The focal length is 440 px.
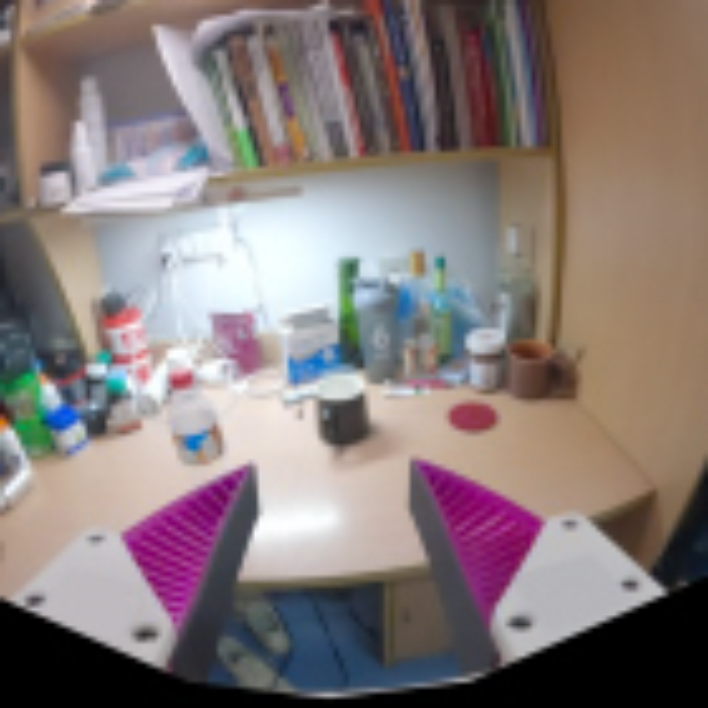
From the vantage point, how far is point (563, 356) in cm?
86.2

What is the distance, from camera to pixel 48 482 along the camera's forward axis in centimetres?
66.3

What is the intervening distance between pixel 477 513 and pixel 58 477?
84.5cm

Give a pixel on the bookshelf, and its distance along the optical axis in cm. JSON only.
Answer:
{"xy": [346, 88], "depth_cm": 66.8}

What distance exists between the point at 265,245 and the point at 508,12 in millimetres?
813

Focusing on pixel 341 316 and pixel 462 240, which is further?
pixel 462 240

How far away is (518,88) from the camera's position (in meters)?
0.67

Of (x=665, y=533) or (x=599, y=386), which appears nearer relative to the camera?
(x=665, y=533)

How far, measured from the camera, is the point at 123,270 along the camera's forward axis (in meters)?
1.03

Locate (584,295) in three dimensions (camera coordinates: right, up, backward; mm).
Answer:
(442, 98, -759)

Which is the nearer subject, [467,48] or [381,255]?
[467,48]

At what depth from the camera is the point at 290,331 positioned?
0.95 meters

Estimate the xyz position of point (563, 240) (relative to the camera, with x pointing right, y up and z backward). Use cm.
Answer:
(42.3, 21.4, -79.2)

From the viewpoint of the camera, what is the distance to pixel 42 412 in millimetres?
732

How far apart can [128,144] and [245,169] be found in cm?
37.8

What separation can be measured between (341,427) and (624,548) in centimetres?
60.0

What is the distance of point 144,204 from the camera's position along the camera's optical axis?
1.936 feet

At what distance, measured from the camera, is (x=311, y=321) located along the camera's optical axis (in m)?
0.96
